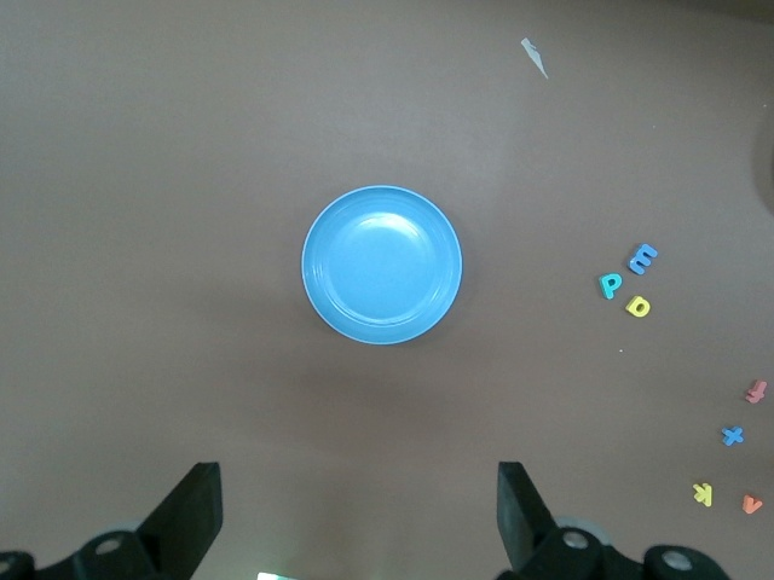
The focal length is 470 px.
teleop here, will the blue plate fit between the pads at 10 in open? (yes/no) yes
